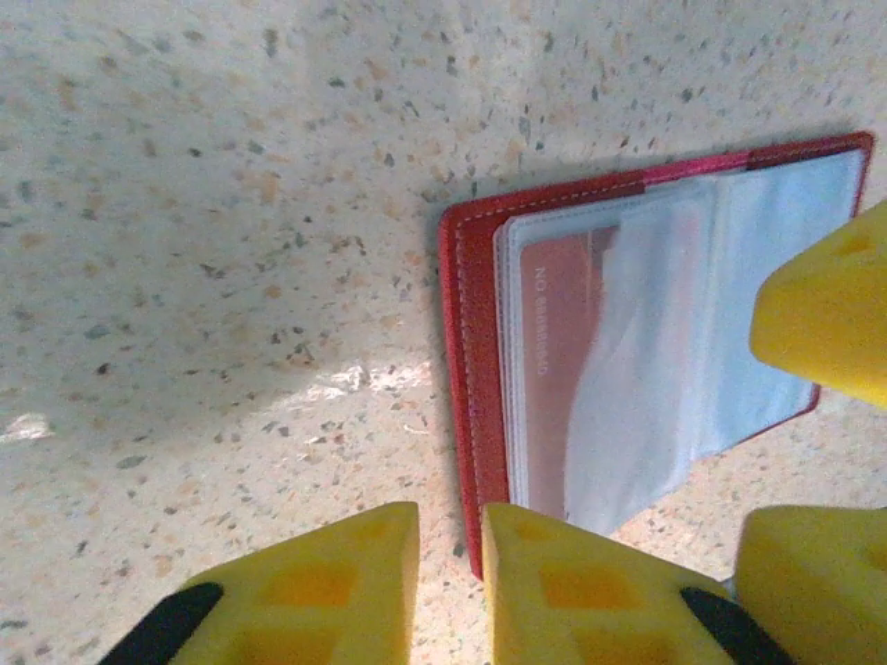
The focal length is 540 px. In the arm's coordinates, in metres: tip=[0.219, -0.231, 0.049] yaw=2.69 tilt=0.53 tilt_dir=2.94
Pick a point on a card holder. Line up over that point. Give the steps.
Card holder: pixel (471, 347)
Spot straight below the gripper: (367, 427)
Gap right in the image ≈ 0.023 m
Gap up in the image ≈ 0.019 m
Image right, in the arm's axes = (cos(yaw), sin(yaw)) = (cos(2.69), sin(2.69)) = (-0.900, 0.436)
Image up, in the arm's axes = (-sin(yaw), cos(yaw)) = (-0.436, -0.900)
Move = gap right × image right + gap up × image up = 0.023 × (-0.900, 0.436) + 0.019 × (-0.436, -0.900) = (-0.029, -0.007) m
Goal = tip + move = (0.219, -0.231) + (-0.029, -0.007) = (0.190, -0.238) m
Distance to move = √((-0.029)² + (-0.007)²) = 0.030 m
Lined up before moving (within 0.02 m)? 0.030 ≥ 0.02, so no
